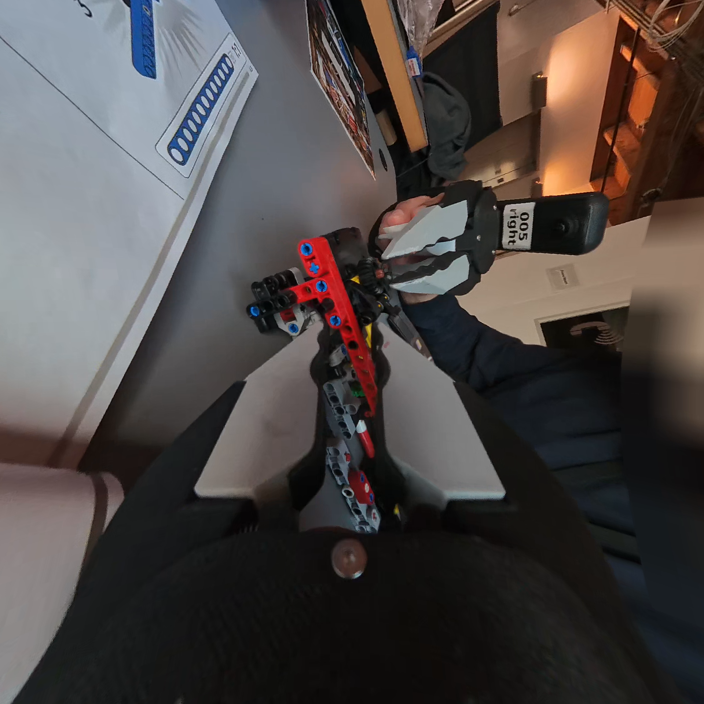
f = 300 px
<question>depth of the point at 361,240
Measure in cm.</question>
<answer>I'd estimate 17 cm.</answer>
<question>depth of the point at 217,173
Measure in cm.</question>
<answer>I'd estimate 15 cm.</answer>
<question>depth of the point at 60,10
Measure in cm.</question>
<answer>I'd estimate 9 cm.</answer>
